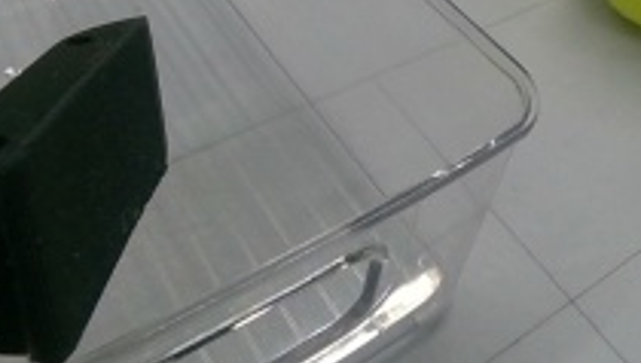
<question>Is point <129, 205> more remote from the camera than point <441, 239>?
Options: Yes | No</question>
<answer>No</answer>
<question>Is point <227, 71> more remote from the camera than point <517, 248>?
Options: Yes | No</question>
<answer>Yes</answer>
<question>Is point <236, 355> more remote from the camera than point <492, 74>?
Options: Yes | No</question>
<answer>Yes</answer>
<question>How far off is point <187, 282> from whoever took this picture?
Options: 0.085 metres | 0.167 metres | 0.043 metres</question>
<answer>0.167 metres</answer>
<question>how far apart point <187, 282> and point <227, 71>
Options: 0.048 metres | 0.072 metres</question>
<answer>0.072 metres</answer>
